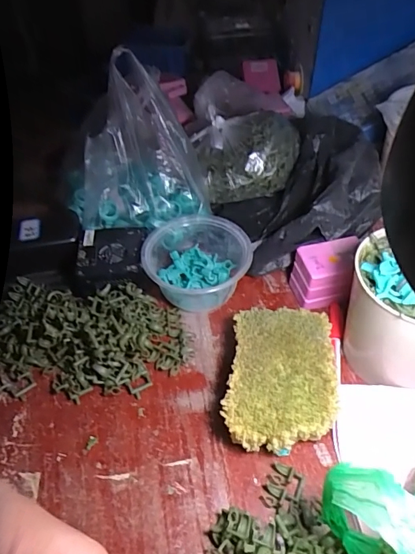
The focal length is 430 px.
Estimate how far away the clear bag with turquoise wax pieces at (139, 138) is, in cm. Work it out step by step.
Opposite edges: (127, 48), (127, 228)
True size ~ 19.8 cm
Size in the image = 228 - 48 = 180 px
Distance from the camera = focal length * true size / size in the image = 430 * 19.8 / 180 = 47.3 cm
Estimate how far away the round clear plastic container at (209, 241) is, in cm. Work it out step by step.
Opposite edges: (140, 257), (252, 257)
True size ~ 12.7 cm
Size in the image = 252 - 140 = 112 px
Distance from the camera = focal length * true size / size in the image = 430 * 12.7 / 112 = 48.8 cm
